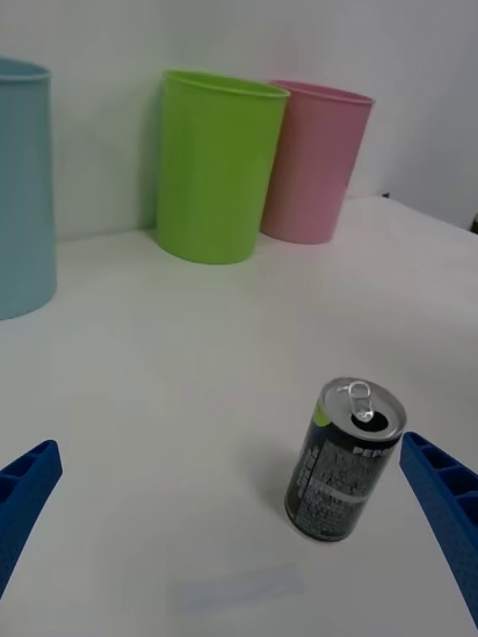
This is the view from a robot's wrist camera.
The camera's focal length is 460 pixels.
Prompt: Estimate depth: the point at (415,385). I need it in mm.
Response: 469 millimeters.

Prompt: Estimate depth: the point at (413,281). I need it in mm.
Response: 692 millimeters.

Prompt: Estimate depth: the point at (255,514). I need it in mm.
Response: 312 millimeters.

Prompt: Estimate depth: the point at (449,231). I need it in mm.
Response: 939 millimeters.

Prompt: Estimate depth: the point at (393,37). I need it in mm.
Response: 830 millimeters.

